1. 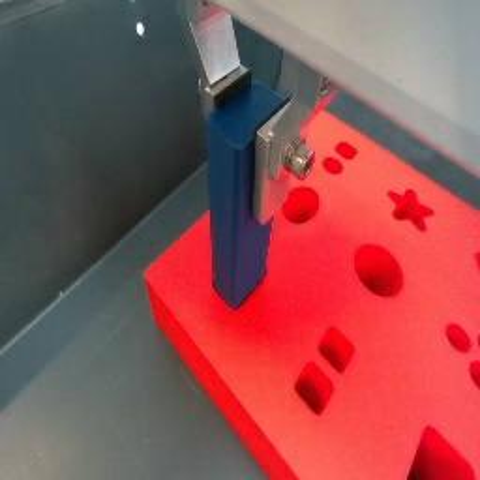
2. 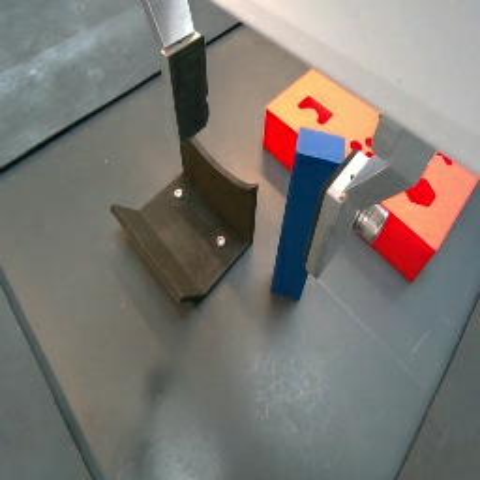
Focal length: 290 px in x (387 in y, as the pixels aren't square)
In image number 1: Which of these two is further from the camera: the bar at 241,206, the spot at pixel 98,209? spot at pixel 98,209
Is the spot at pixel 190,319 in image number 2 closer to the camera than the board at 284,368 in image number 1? Nope
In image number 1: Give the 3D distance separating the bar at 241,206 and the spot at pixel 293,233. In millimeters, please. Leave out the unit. 99
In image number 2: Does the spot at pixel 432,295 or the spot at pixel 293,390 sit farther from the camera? spot at pixel 432,295
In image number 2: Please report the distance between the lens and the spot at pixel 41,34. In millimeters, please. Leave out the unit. 442
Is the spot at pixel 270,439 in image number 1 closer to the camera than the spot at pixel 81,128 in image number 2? Yep
